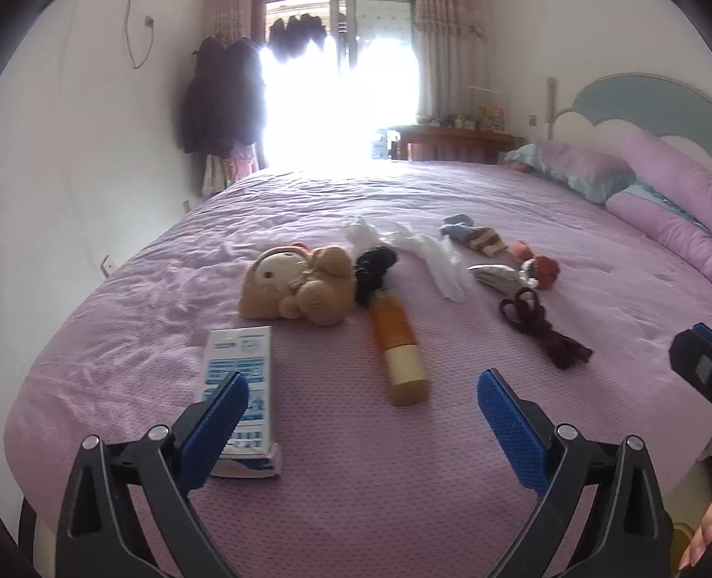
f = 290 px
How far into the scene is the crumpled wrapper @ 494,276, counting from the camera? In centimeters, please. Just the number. 30.1
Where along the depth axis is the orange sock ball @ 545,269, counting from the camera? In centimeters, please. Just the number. 29.8
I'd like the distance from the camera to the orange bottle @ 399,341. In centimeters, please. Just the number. 21.4
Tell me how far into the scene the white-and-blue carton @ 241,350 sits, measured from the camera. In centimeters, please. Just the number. 19.1
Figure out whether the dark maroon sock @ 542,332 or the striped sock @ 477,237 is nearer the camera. dark maroon sock
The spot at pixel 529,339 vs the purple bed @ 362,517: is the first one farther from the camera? Yes
